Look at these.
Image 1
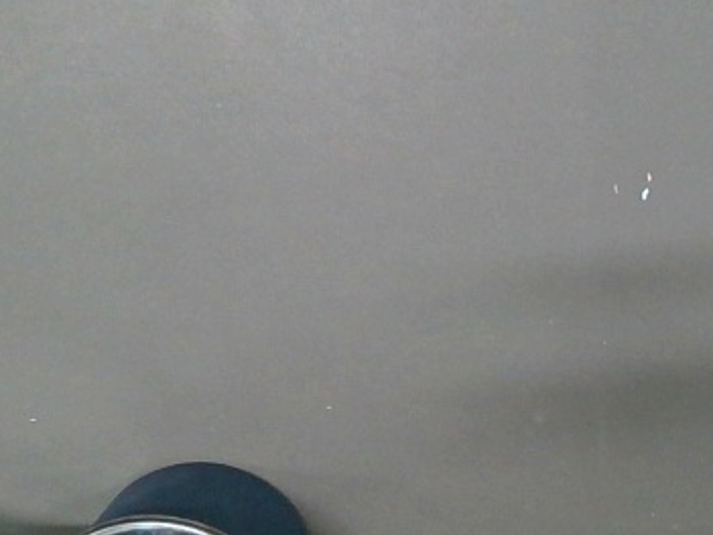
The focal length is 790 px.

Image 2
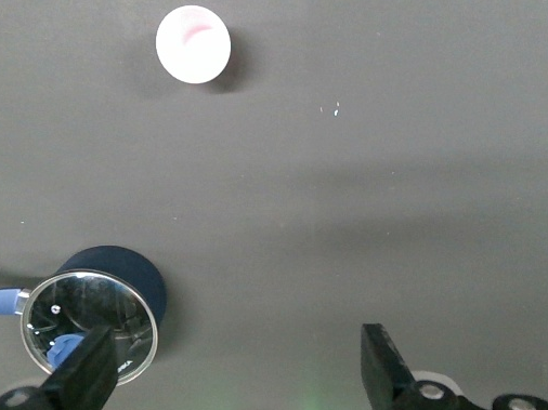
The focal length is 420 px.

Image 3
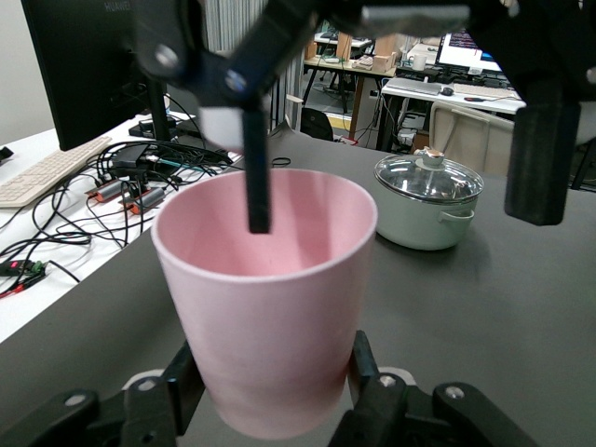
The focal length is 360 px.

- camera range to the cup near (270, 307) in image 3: 8.6 centimetres
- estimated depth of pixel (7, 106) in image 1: 53.0 centimetres
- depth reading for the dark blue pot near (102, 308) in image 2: 53.3 centimetres
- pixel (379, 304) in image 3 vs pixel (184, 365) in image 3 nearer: Pixel (184, 365) in image 3
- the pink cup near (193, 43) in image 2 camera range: 46.4 centimetres
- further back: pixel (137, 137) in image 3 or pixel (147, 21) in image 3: Pixel (137, 137) in image 3
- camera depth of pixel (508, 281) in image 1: 50.6 centimetres
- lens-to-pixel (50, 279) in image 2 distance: 50.8 centimetres
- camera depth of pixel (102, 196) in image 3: 88.6 centimetres
